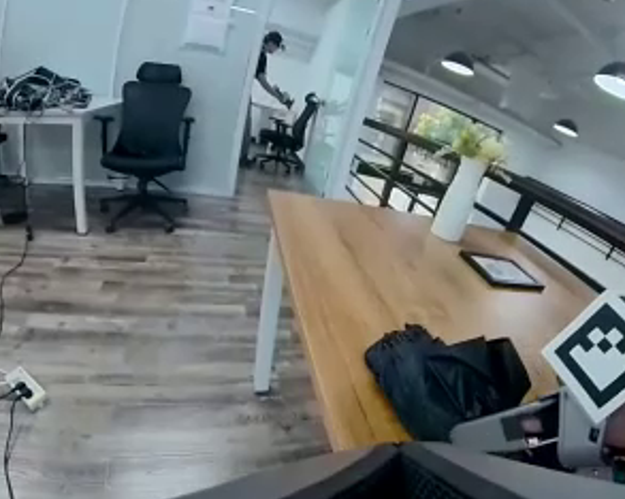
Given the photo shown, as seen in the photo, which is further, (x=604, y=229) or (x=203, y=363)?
(x=203, y=363)

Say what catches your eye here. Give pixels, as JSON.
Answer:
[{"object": "umbrella", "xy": [438, 376]}]

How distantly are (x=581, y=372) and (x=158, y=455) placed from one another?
45.77 inches

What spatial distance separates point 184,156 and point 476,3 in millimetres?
5138

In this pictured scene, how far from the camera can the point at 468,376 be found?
0.251 metres

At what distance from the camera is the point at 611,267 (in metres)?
5.061

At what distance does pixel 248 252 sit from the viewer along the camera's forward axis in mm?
2216

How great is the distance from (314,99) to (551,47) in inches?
168.10

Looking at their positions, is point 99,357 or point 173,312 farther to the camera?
point 173,312

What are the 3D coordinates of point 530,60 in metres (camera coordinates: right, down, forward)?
(3.899, -3.797, 4.893)

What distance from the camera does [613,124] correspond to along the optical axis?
4.809m

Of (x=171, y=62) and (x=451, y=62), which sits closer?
(x=171, y=62)

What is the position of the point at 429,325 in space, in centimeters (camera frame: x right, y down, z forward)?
(18.9, 12.3, 48.8)

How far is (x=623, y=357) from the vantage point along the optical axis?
0.452 feet

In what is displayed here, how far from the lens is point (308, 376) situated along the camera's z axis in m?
1.308

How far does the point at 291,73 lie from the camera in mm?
4811

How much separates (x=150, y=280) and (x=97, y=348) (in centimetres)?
54.5

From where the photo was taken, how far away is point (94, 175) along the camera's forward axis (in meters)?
2.729
